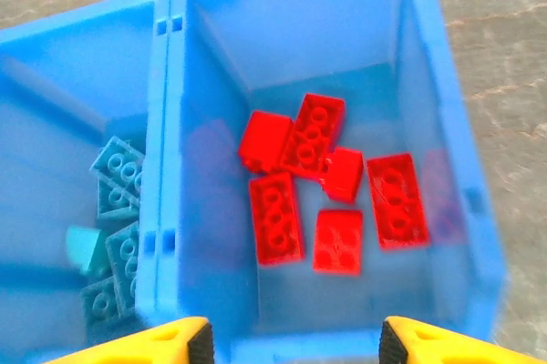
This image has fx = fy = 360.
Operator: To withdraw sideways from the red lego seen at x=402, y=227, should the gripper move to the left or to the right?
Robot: left
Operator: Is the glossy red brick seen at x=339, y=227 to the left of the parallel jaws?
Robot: no
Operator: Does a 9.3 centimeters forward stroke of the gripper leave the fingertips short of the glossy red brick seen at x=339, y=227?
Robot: yes
